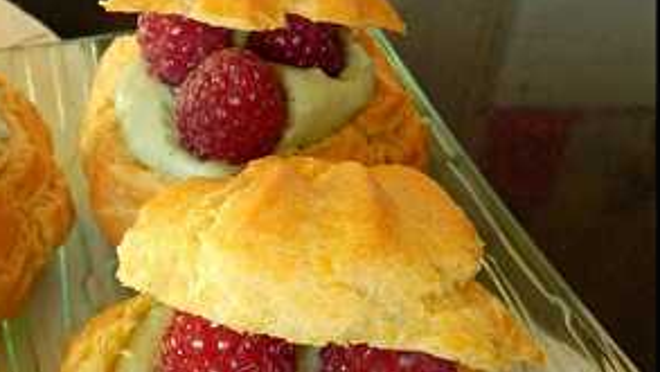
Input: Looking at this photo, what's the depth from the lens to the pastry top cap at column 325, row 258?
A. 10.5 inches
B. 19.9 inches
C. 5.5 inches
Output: A.
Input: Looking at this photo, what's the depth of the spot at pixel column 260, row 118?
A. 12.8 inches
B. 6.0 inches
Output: A.
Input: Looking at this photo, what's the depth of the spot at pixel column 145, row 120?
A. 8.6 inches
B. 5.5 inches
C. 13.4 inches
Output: C.
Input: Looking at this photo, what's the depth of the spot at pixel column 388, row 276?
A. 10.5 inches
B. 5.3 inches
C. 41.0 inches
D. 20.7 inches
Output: A.
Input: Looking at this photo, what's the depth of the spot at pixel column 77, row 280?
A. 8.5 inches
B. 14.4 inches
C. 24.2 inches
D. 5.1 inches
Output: B.
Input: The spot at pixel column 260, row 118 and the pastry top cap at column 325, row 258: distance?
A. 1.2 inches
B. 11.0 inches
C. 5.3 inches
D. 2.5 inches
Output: D.
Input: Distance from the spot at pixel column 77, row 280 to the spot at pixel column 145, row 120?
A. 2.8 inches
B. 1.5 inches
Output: B.
